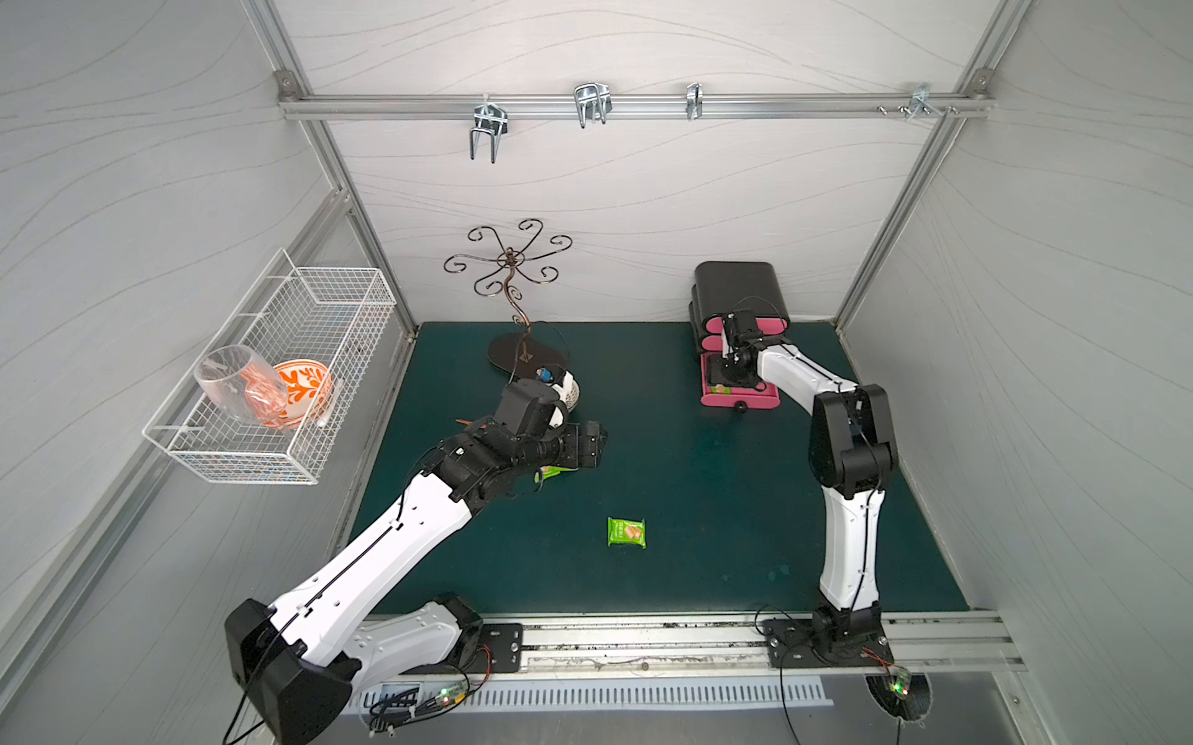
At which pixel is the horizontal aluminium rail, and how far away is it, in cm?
(292, 106), 78.8 cm
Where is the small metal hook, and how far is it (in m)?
(693, 105), 0.803 m
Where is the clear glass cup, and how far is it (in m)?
(258, 394), 0.567 m
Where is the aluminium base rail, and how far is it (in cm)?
(557, 644), 76.5 cm
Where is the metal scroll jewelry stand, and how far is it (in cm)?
(509, 354), 114.5 cm
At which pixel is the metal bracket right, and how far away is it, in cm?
(920, 102), 78.4 cm
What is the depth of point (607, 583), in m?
0.83
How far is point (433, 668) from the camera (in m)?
0.73
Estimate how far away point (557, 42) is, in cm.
77.6
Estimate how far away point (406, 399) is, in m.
1.10
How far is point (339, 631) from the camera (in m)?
0.41
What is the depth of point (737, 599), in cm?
80.7
